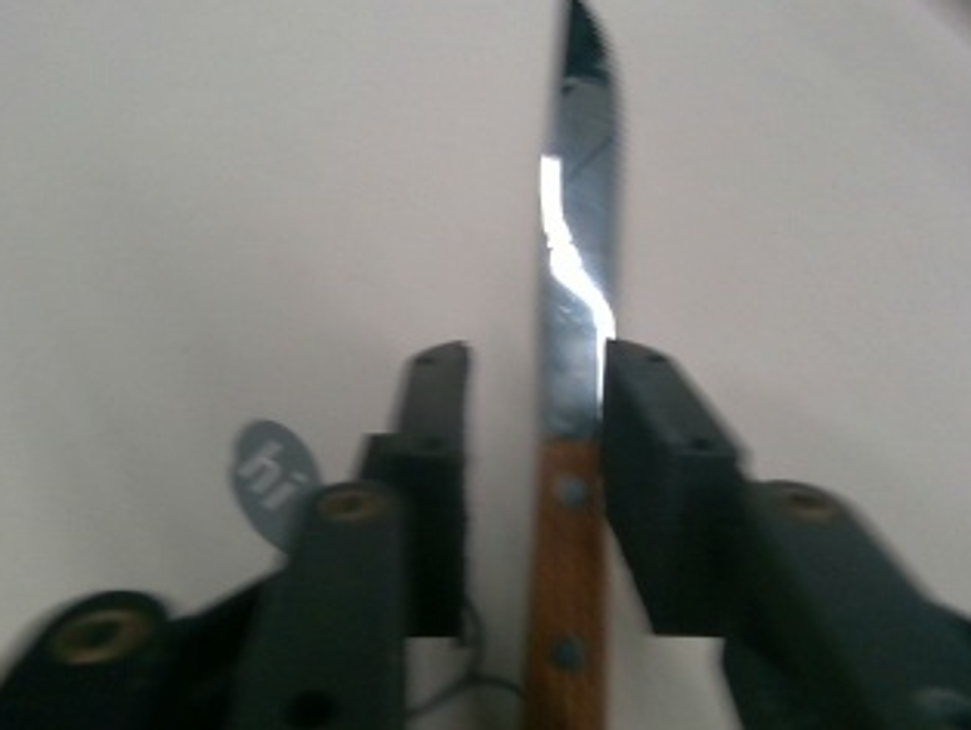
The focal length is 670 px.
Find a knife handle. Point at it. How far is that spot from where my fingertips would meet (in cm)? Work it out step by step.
Where the fingertips would meet: pixel (525, 397), depth ≈ 11.2 cm
Knife handle: pixel (567, 614), depth ≈ 10.6 cm
Ahead = object depth - fingertip depth = 10.6 - 11.2 = -0.6 cm
Right of the fingertips ≈ 0.6 cm
Down from the fingertips ≈ 3.4 cm
Straight-line distance = √(ahead² + right² + down²) = √((-0.6)² + 0.6² + 3.4²) = 3.5 cm
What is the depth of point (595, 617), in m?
0.106
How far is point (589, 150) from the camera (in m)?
0.150
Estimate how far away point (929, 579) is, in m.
0.122
